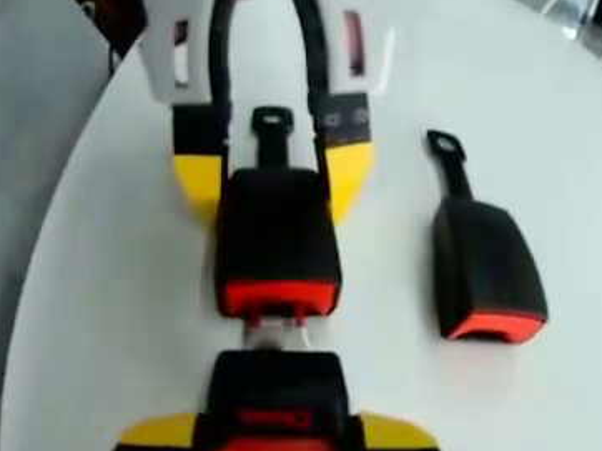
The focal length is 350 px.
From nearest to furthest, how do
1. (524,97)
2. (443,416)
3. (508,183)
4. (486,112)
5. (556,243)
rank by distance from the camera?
(443,416), (556,243), (508,183), (486,112), (524,97)

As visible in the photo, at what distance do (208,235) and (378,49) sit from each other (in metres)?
0.12

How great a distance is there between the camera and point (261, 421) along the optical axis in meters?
0.10

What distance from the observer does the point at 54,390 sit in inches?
4.53

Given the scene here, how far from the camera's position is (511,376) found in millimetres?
139

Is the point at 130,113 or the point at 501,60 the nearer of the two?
the point at 130,113

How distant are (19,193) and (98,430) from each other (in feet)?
0.54

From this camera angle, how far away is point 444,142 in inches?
9.25

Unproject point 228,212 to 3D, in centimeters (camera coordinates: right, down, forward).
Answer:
(-3.0, -0.6, 14.4)

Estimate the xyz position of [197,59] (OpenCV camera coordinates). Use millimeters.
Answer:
(-36, -62, 115)

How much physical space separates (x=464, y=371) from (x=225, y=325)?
0.11 metres

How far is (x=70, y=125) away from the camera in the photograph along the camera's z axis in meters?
0.24

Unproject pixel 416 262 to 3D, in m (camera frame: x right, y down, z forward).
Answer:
(0.060, 0.018, 0.175)

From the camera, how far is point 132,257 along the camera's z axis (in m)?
0.16

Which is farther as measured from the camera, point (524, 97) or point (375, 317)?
point (524, 97)

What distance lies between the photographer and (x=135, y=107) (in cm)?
24.5

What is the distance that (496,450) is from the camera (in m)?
0.12

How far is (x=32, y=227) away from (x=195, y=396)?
0.17 m

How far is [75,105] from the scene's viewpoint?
243mm

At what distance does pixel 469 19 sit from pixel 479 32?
8.4 centimetres

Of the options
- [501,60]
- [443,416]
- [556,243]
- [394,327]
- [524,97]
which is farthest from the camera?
[501,60]

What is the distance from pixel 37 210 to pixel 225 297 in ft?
0.56
